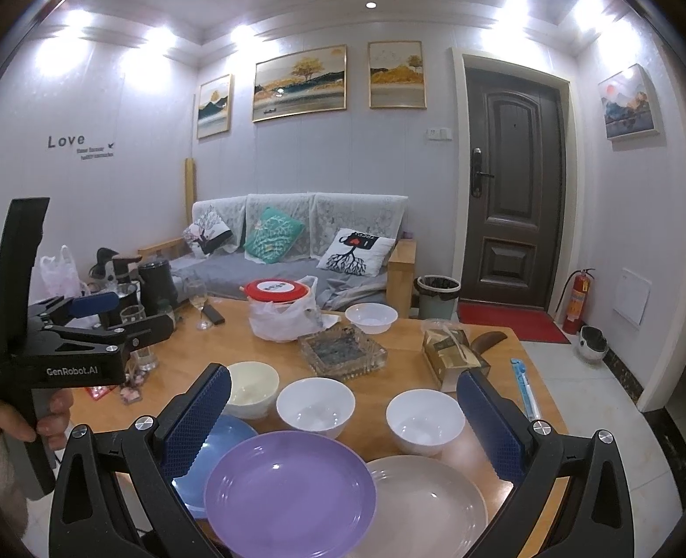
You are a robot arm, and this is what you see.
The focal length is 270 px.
The depth at the pale beige plate at pixel (431, 505) is 0.24 m.
The photo places the surface at (501, 382) at a depth of 0.48 m.
Looking through the camera, the surface at (447, 291) is about 1.50 m away.
The distance between the lens and the surface at (321, 61) is 1.59 m.
A string stretched from the surface at (276, 289) to the pale beige plate at pixel (431, 505) would measure 0.59 m.
As for the surface at (236, 137) and the surface at (145, 175), the farther away is the surface at (236, 137).
Judging by eye, the surface at (276, 289) is 0.69 m from the camera.
